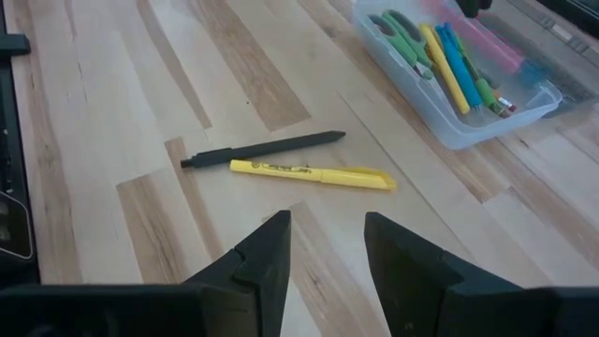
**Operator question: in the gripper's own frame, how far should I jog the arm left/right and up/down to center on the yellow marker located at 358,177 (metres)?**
0.037 to the right, 0.038 down

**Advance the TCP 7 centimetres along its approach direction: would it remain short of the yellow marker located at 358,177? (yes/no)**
Yes

